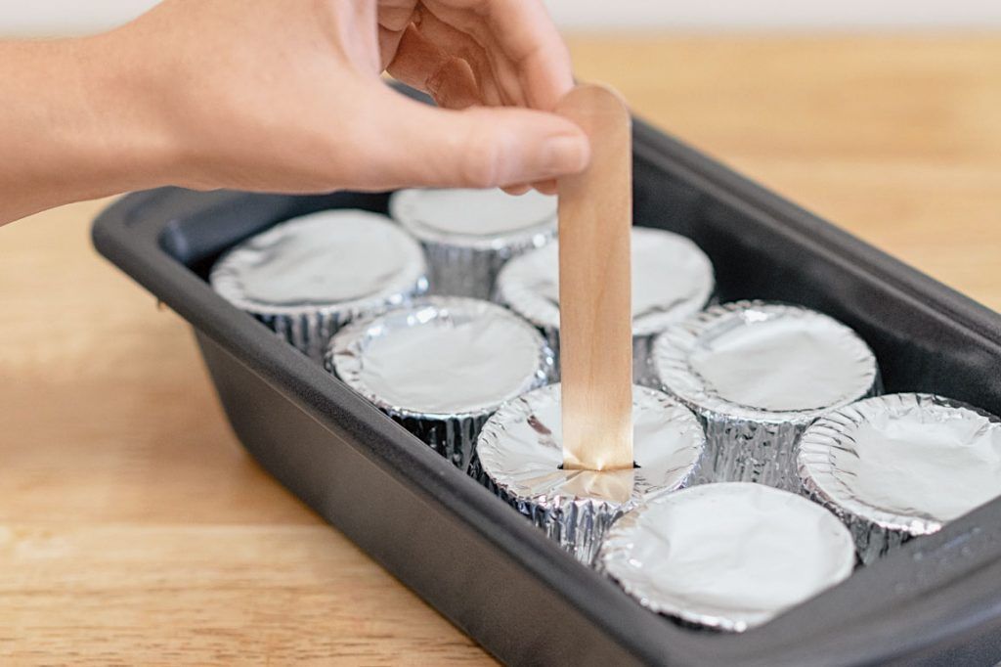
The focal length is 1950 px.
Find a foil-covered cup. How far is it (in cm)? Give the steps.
Position in the image: (725, 554)
Opposite edges: (597, 559), (853, 550)
Span in the image = √((853 - 597)² + (559 - 550)²) = 256 px
Real span ≈ 6.0 cm
Distance = focal length · real span / span in the image = 1950 · 6.0 / 256 = 45.7 cm
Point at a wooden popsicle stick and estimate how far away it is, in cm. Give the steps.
Position in the image: (597, 287)
Opposite edges: (597, 88), (597, 466)
Span in the image = 466 - 88 = 378 px
Real span ≈ 9.3 cm
Distance = focal length · real span / span in the image = 1950 · 9.3 / 378 = 48.0 cm
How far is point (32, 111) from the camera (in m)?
0.478
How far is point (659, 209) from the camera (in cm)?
61.2
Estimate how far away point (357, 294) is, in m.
0.583
